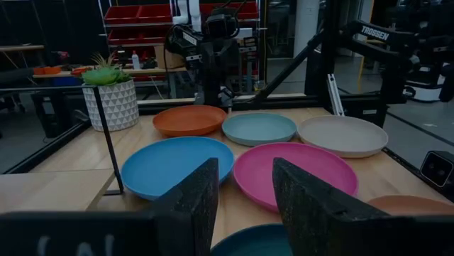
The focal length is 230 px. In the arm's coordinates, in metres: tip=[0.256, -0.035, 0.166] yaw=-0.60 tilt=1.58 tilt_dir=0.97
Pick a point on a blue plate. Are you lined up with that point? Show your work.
Blue plate: at (158, 166)
Going straight down, the gripper lands: below the picture
Gap right in the picture ≈ -0.151 m
Gap up in the picture ≈ 0.304 m
Picture right, in the arm's axes = (cos(yaw), sin(yaw)) = (cos(-0.60), sin(-0.60)) = (0.825, -0.565)
Picture up, in the arm's axes = (-sin(yaw), cos(yaw)) = (0.565, 0.825)
Move = gap right * picture right + gap up * picture up = -0.151 * (0.825, -0.565) + 0.304 * (0.565, 0.825) = (0.047, 0.336) m
Target = tip + move = (0.256, -0.035) + (0.047, 0.336) = (0.303, 0.301) m
Distance to move = sqrt(0.047^2 + 0.336^2) = 0.339 m
Lined up (within 0.02 m)? 0.339 >= 0.02, so no
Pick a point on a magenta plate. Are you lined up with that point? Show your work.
Magenta plate: at (317, 161)
Going straight down, the gripper lands: below the picture
Gap right in the picture ≈ 0.154 m
Gap up in the picture ≈ 0.291 m
Picture right, in the arm's axes = (cos(yaw), sin(yaw)) = (cos(-0.60), sin(-0.60)) = (0.825, -0.565)
Picture up, in the arm's axes = (-sin(yaw), cos(yaw)) = (0.565, 0.825)
Move = gap right * picture right + gap up * picture up = 0.154 * (0.825, -0.565) + 0.291 * (0.565, 0.825) = (0.291, 0.153) m
Target = tip + move = (0.256, -0.035) + (0.291, 0.153) = (0.547, 0.118) m
Distance to move = sqrt(0.291^2 + 0.153^2) = 0.329 m
Lined up (within 0.02 m)? 0.329 >= 0.02, so no
